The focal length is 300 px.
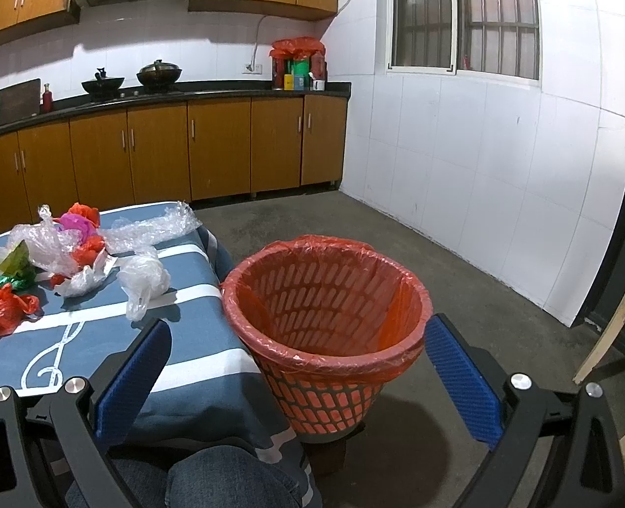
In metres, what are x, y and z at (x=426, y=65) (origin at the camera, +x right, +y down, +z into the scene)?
(0.756, -1.199, 1.598)

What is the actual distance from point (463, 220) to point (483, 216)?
0.14 meters

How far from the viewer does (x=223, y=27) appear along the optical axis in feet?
5.87

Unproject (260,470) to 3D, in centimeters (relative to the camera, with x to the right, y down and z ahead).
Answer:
(-5.0, 22.5, 25.3)

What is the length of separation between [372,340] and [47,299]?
0.53 meters

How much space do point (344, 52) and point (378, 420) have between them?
7.536 feet

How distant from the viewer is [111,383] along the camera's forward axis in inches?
2.59

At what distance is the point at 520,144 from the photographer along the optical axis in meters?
1.06

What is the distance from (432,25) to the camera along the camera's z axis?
143.3 centimetres

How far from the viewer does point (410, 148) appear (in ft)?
5.46

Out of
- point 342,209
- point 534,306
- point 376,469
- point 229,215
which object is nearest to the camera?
point 376,469

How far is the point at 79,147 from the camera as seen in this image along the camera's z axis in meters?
1.29

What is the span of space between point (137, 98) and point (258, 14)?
1276 mm

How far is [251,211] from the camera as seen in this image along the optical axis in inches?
75.52

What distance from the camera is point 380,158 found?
1.92 meters

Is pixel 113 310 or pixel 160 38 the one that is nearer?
pixel 113 310

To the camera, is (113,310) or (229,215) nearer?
(113,310)
